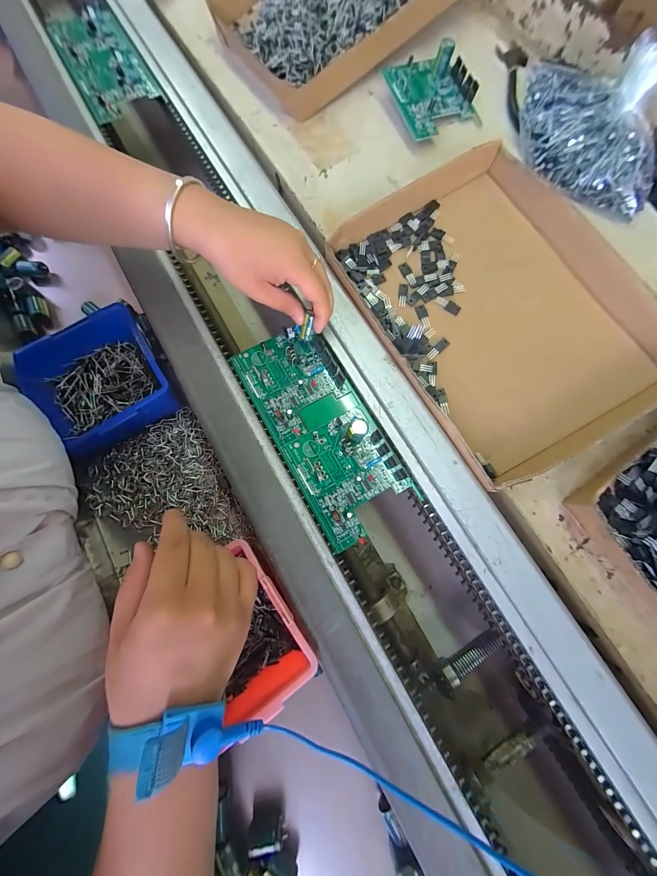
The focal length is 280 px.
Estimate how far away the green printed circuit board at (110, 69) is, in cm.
40.5
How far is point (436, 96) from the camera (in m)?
0.34
